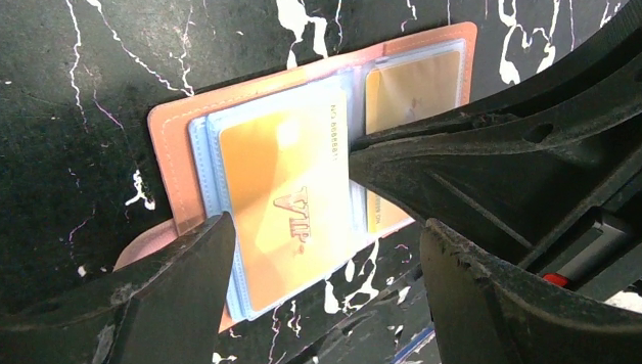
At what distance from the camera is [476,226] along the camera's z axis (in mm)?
170

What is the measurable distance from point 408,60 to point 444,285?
0.355 ft

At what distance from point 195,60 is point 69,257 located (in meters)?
0.074

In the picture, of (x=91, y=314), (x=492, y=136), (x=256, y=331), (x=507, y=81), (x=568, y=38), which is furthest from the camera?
(x=568, y=38)

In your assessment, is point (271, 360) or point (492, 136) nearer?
point (492, 136)

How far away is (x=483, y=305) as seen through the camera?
0.290 ft

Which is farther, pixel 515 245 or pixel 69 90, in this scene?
pixel 515 245

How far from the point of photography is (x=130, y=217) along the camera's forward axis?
0.486 ft

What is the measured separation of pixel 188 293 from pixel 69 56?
0.071 meters

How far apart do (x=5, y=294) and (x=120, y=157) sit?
2.06 inches

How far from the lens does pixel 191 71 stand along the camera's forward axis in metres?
0.140

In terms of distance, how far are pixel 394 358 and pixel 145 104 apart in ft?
0.858

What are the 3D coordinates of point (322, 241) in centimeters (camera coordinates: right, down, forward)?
(0.1, 2.6, 19.8)

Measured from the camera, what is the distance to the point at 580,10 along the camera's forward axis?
0.286 m

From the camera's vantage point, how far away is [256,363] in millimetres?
223

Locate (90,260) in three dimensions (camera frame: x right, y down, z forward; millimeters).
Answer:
(-75, 25, 146)

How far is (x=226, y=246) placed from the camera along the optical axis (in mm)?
141

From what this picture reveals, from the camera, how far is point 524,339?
0.069 m

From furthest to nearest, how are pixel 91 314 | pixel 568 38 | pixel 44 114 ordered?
pixel 568 38 → pixel 44 114 → pixel 91 314

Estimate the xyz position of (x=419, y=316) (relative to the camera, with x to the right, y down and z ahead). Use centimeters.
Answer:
(7.2, 9.7, 32.0)

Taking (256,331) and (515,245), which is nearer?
(515,245)

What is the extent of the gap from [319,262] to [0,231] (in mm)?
120

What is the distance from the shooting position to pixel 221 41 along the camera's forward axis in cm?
14.2
